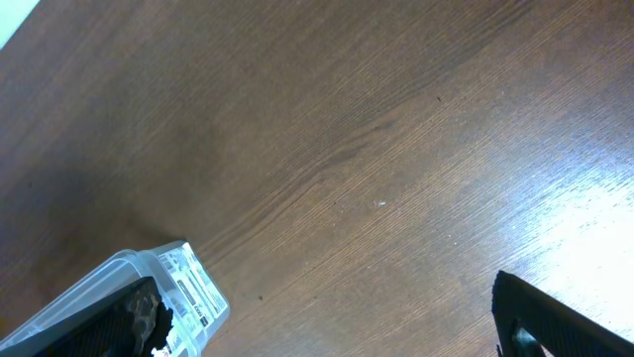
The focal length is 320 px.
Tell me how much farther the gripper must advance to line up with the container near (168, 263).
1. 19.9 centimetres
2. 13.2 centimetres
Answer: 1
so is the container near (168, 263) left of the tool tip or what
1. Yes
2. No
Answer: 1
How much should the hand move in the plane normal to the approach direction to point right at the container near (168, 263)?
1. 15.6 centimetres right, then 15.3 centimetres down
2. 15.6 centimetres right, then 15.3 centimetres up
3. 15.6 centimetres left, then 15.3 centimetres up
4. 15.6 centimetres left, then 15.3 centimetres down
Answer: 4
